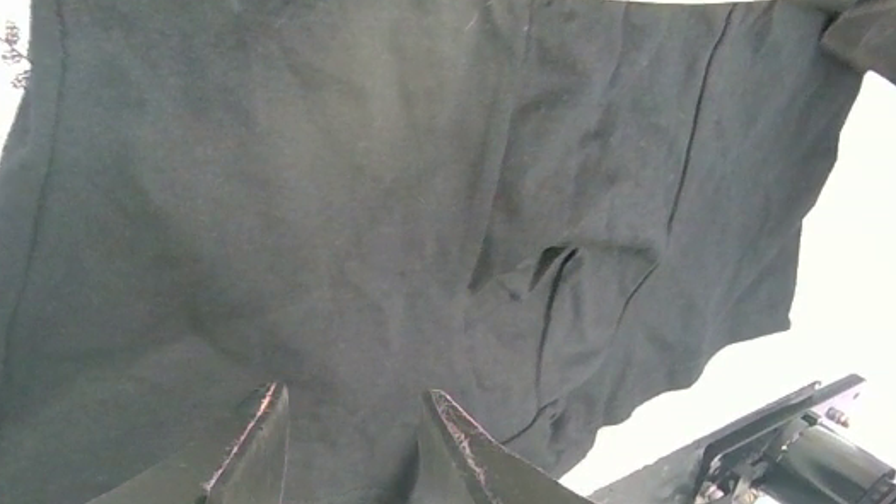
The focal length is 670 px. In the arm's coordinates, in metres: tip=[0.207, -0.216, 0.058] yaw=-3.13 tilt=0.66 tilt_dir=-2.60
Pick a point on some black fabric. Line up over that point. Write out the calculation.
Black fabric: pixel (320, 154)
Spot straight below the gripper: (270, 325)
Gap right in the image ≈ 0.016 m
Gap up in the image ≈ 0.043 m
Image right, in the arm's axes = (cos(yaw), sin(yaw)) = (cos(-3.13), sin(-3.13)) = (-1.000, -0.012)
Image up, in the arm's axes = (-sin(yaw), cos(yaw)) = (0.012, -1.000)
Move = gap right × image right + gap up × image up = 0.016 × (-1.000, -0.012) + 0.043 × (0.012, -1.000) = (-0.015, -0.043) m
Goal = tip + move = (0.207, -0.216) + (-0.015, -0.043) = (0.192, -0.259) m
Distance to move = √((-0.015)² + (-0.043)²) = 0.046 m
Lined up before moving (within 0.02 m)? 0.046 ≥ 0.02, so no
